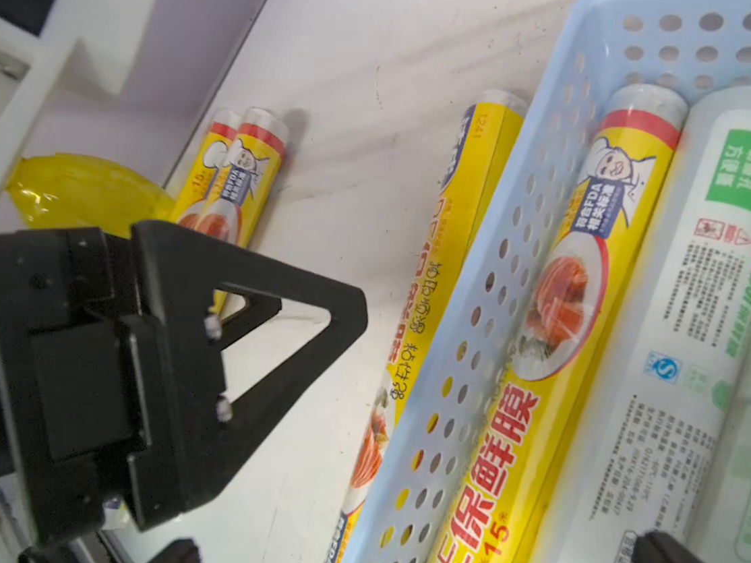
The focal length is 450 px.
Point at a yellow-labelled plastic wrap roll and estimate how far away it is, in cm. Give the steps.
Pixel: (478, 561)
Edge pixels: (496, 391), (575, 419)
Span in the image = √((575 − 496)² + (419 − 391)²) = 84 px
Actual span ≈ 3.5 cm
Distance from the camera = focal length × actual span / span in the image = 450 × 3.5 / 84 = 18.8 cm
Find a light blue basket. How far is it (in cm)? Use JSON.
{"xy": [658, 25], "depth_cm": 19.5}
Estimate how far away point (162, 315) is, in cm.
11.1
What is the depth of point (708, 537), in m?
0.155
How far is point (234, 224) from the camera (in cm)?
35.7
